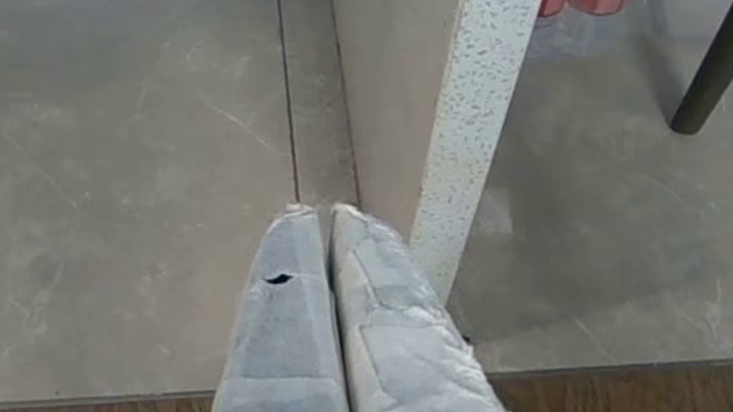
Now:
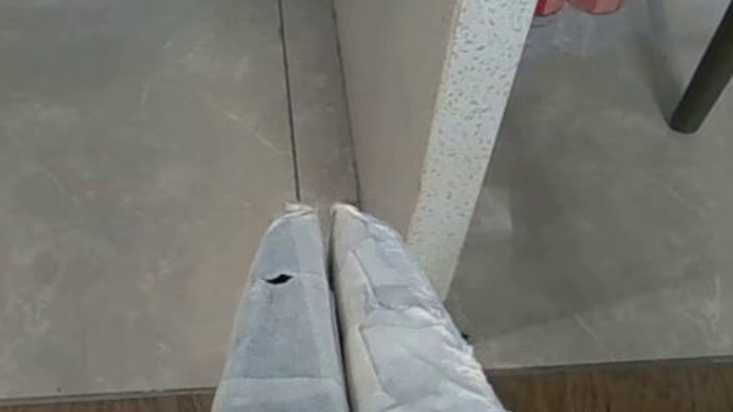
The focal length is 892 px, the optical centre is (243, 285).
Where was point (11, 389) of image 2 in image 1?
[9, 392]
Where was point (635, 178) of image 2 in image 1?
[636, 179]
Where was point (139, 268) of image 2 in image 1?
[138, 270]
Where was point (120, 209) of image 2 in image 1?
[118, 211]
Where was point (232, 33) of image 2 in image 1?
[231, 33]
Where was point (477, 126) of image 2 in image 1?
[478, 130]
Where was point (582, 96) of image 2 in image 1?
[583, 97]
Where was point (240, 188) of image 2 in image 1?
[239, 190]
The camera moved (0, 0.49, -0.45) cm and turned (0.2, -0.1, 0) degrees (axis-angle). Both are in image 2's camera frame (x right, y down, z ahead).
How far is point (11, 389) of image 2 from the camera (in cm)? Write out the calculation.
Match in image 1: (9, 392)
Lens distortion: small
With the camera's turn undone = (9, 392) rotated by (-0.2, 0.1, 0) degrees = (11, 395)
Shift in y = 395 - 389 = 6 px, too small to triangulate
Depth by eye ≈ 78.8 cm
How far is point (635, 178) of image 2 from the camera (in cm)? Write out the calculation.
Match in image 1: (636, 179)
Lens distortion: small
With the camera's turn undone = (636, 179) rotated by (-0.2, 0.1, 0) degrees = (638, 182)
Shift in y = 182 - 178 = 4 px, too small to triangulate
Depth by eye ≈ 88.7 cm
